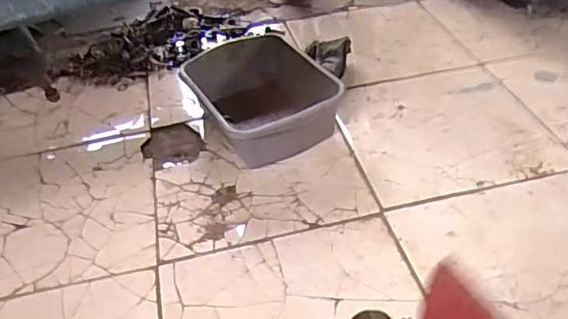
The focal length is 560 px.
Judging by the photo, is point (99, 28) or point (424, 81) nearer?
point (424, 81)

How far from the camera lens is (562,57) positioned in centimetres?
132.3

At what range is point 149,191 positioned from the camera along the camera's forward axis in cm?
109.3

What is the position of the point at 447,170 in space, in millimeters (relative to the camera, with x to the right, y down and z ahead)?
(309, 21, 1053)

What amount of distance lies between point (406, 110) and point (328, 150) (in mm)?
210

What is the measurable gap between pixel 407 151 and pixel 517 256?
0.303 meters

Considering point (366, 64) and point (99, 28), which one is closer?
point (366, 64)

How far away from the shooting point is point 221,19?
1601 mm

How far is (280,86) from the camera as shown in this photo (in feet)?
4.207

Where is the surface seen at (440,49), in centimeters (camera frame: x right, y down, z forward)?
(39.0, -27.4, 138.2)

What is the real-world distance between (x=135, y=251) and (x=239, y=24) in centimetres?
81.4

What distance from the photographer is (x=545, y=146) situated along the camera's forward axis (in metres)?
1.090

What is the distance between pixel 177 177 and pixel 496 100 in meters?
0.714

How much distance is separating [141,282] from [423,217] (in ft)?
1.631

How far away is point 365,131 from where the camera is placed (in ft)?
3.802

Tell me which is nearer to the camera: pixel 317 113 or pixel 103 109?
pixel 317 113

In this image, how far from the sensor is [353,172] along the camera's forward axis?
1.076 metres

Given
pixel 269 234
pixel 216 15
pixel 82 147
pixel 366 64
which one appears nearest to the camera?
pixel 269 234

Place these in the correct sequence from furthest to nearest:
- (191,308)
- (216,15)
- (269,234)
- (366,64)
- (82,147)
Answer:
1. (216,15)
2. (366,64)
3. (82,147)
4. (269,234)
5. (191,308)

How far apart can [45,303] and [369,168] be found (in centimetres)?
61.7

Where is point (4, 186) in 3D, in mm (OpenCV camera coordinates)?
(-573, 55, 1138)

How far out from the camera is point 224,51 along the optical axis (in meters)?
1.243

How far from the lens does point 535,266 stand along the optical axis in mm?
873
